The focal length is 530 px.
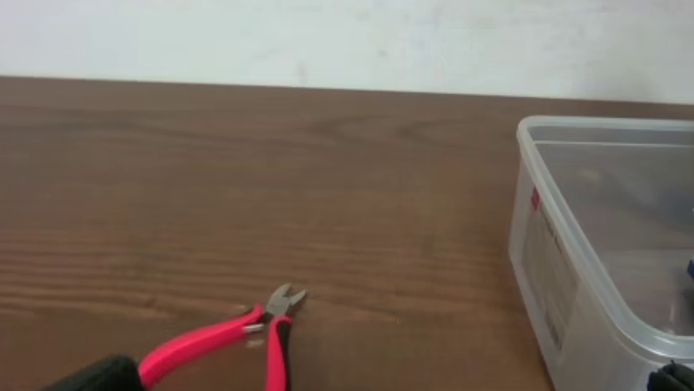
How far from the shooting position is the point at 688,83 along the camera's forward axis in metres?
0.569

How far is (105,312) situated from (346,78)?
14.34 inches

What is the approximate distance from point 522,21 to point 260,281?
0.397 m

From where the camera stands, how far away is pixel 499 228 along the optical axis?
1.280 ft

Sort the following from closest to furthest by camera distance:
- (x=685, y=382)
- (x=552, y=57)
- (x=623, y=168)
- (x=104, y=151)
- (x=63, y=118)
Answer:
(x=685, y=382)
(x=623, y=168)
(x=104, y=151)
(x=63, y=118)
(x=552, y=57)

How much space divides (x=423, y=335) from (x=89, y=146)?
0.347 meters

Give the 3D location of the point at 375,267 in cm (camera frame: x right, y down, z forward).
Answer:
(2.0, 4.8, 35.3)

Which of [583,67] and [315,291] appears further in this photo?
[583,67]

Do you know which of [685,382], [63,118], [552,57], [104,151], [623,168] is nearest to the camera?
[685,382]

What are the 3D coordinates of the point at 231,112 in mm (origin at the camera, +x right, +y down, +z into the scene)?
(-114, -84, 545)

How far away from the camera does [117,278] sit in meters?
0.344

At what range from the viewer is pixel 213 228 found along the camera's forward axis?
0.387 meters

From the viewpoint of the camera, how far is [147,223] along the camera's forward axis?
391 millimetres

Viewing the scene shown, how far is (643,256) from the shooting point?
1.163ft

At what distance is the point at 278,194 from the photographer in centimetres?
42.4

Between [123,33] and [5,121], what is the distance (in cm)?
14.4

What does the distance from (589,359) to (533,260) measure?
8.4 cm

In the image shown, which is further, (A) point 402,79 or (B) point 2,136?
(A) point 402,79

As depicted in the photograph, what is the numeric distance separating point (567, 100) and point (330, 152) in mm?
299

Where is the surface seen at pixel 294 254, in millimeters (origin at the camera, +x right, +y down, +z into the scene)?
(-35, 40, 364)

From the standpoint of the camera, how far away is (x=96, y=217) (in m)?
0.397

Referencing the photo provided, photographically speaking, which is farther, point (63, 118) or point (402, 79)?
point (402, 79)

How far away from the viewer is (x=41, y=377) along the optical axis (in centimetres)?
28.2
